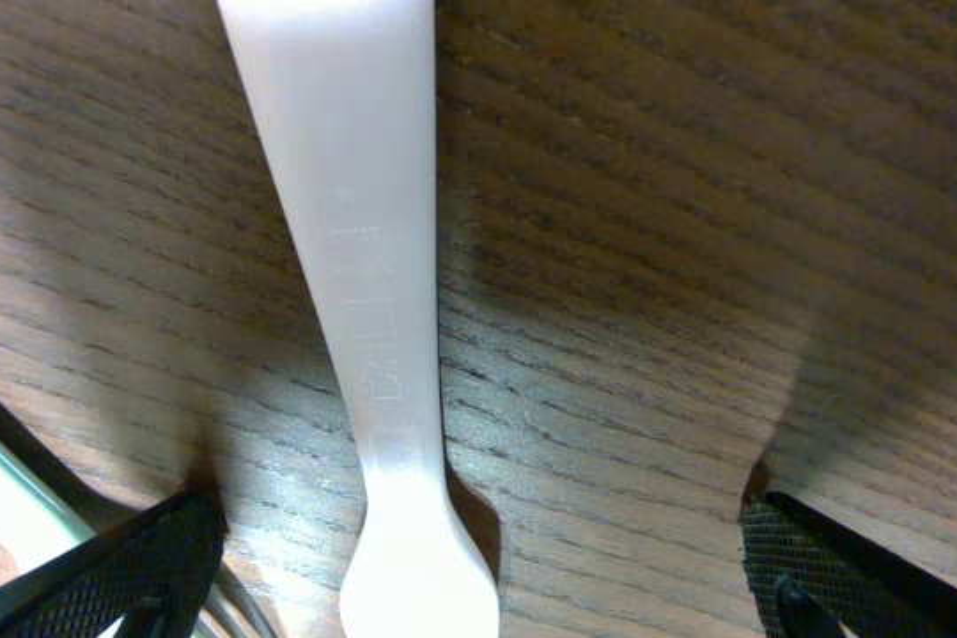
Does reaching the white spoon located at [332, 55] mean moving the hand left or right? Left.
What's the image-vertical offset of the white spoon located at [332, 55] from the gripper's line in the wrist camera? Up: 2.8 inches.
